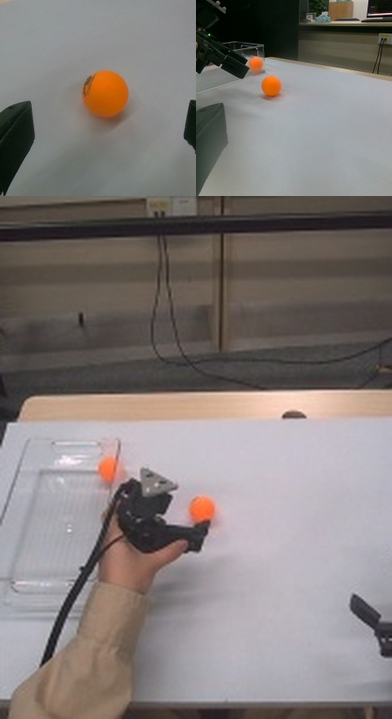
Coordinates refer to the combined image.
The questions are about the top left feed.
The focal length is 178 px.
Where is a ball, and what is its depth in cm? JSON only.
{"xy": [105, 94], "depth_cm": 13.8}
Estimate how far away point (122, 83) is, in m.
0.143
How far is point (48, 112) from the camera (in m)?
0.165
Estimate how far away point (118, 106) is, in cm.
14.4
